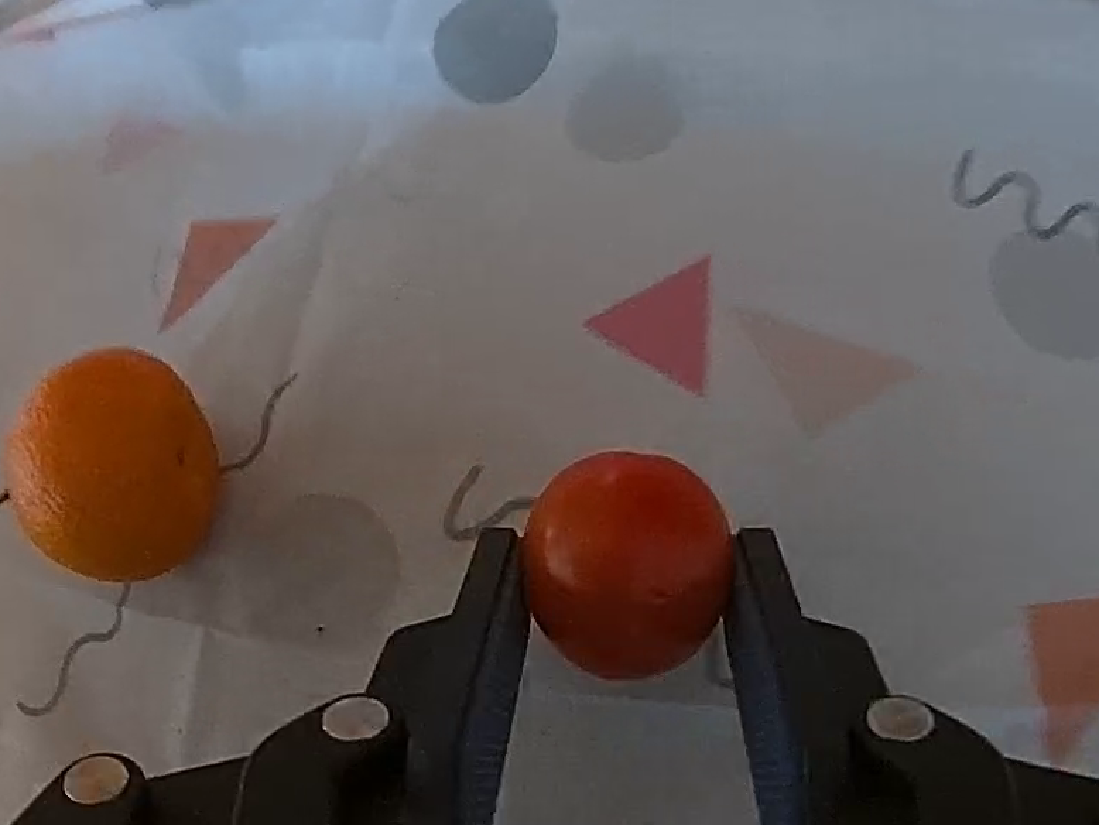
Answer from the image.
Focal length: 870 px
If I nudge the small red fruit at (630, 562) closer to the small orange at (110, 461), which way does it travel in the photo, left or right?
1. left
2. right
1
Suppose the image is rotated so its right edge becomes the top edge. Would the small red fruit at (630, 562) be below or above the small orange at (110, 461)?
1. above
2. below
1
